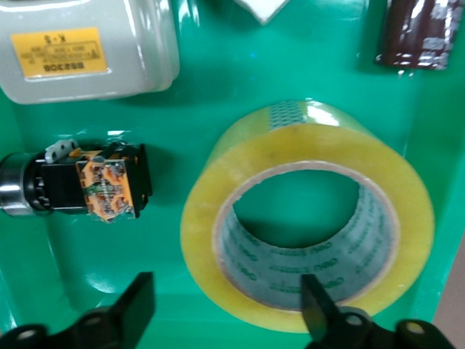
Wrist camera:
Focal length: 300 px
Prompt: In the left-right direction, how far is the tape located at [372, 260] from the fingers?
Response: 7.6 centimeters to the right.

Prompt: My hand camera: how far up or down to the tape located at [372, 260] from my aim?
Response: 1.5 centimeters up.

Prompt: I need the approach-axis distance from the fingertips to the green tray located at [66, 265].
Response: ~3.6 centimeters.

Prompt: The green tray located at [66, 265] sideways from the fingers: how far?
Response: 11.3 centimeters to the left.

